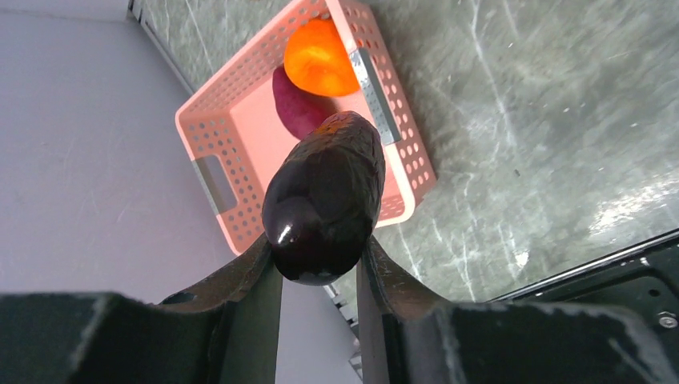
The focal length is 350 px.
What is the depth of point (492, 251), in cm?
34.3
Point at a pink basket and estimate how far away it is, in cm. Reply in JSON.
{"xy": [230, 126], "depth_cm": 50.1}
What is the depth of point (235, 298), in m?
0.074
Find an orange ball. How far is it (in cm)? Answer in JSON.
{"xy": [317, 64], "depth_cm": 31.4}
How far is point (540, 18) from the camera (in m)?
0.264
